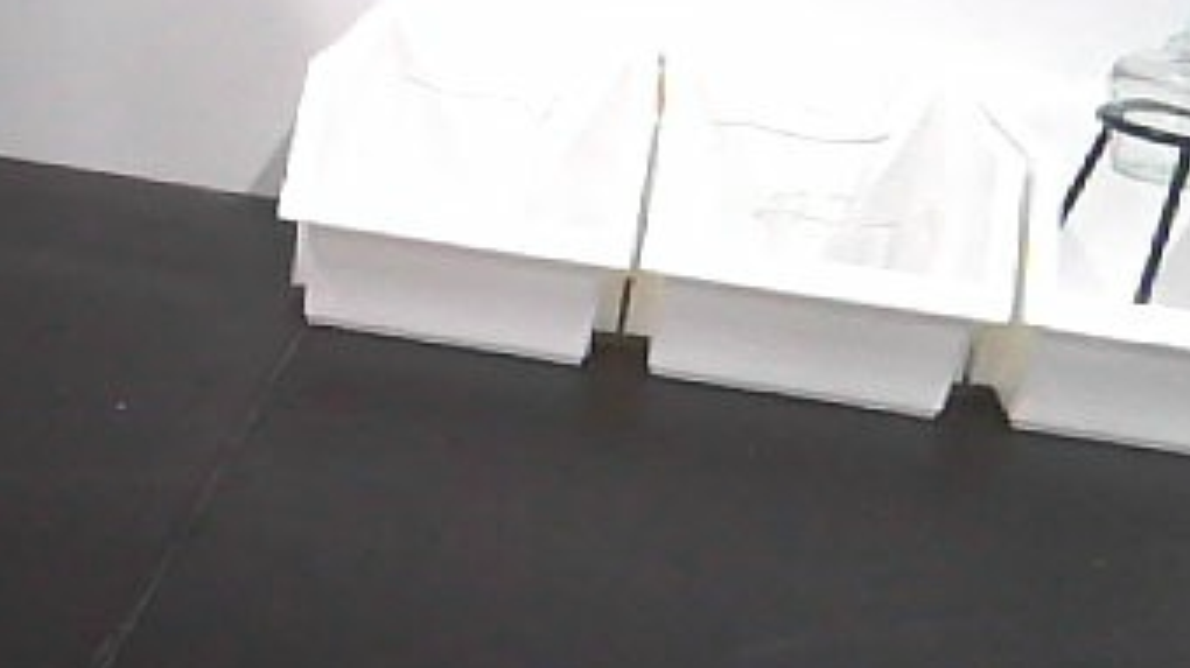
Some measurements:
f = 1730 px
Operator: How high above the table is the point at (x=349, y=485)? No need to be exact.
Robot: 0.00 m
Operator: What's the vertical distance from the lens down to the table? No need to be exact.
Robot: 0.26 m
